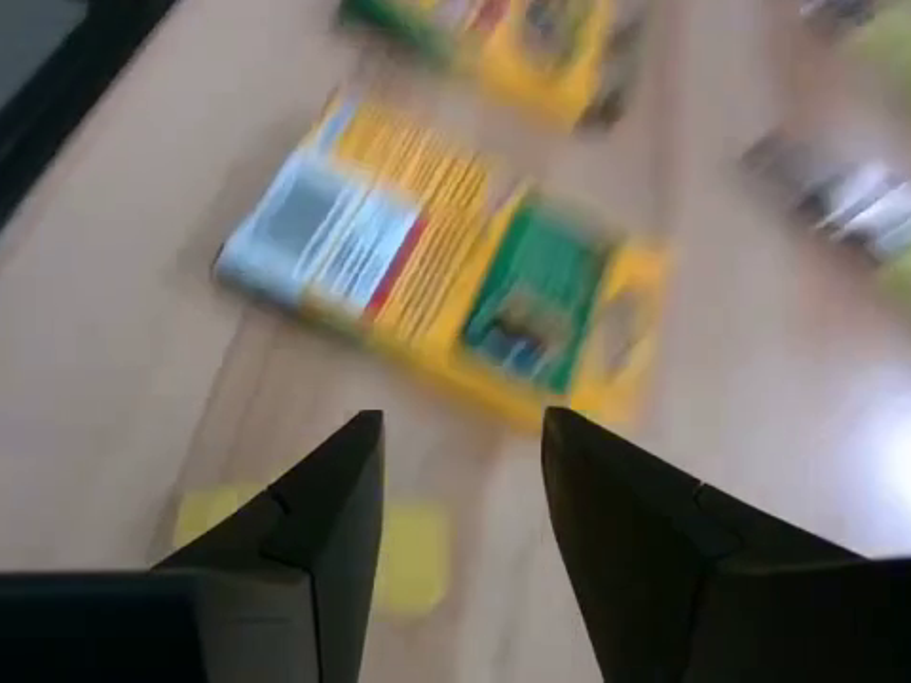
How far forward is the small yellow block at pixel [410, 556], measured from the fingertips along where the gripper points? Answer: Approximately 15 millimetres
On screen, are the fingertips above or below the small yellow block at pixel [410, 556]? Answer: Above
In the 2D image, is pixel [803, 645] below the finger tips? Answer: Yes
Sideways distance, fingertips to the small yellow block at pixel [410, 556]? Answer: Left by 12 millimetres
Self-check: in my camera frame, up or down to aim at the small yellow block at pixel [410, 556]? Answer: Down
